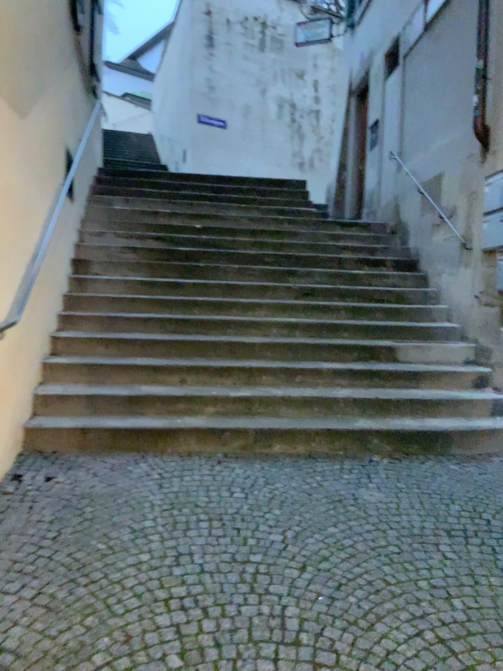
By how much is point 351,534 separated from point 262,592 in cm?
66

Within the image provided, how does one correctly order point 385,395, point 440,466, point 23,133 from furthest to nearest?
point 385,395 > point 440,466 > point 23,133

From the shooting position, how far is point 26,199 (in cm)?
294

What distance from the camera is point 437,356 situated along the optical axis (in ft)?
15.2

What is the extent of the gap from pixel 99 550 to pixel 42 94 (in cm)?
262

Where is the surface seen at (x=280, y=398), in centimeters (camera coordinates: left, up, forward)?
(-22, -52, 412)

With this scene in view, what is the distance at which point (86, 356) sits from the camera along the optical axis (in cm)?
425

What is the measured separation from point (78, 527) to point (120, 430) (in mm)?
1270

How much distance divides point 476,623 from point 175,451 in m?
2.11

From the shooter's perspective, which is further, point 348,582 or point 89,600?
point 348,582

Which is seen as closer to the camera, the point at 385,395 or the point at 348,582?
the point at 348,582

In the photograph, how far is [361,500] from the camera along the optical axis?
9.91ft

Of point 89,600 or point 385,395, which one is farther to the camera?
point 385,395

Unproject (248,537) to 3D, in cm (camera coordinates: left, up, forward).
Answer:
(1, -96, 255)

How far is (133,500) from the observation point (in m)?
2.85

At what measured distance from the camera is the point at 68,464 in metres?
3.29

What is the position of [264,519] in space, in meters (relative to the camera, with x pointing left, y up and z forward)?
(-0.07, -0.94, 2.75)

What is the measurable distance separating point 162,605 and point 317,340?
9.97 ft

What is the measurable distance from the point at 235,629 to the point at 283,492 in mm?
1199

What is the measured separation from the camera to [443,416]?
13.4 feet

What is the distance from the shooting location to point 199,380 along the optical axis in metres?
4.18

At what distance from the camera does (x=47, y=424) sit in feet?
11.8

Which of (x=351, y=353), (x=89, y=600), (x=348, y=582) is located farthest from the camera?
(x=351, y=353)
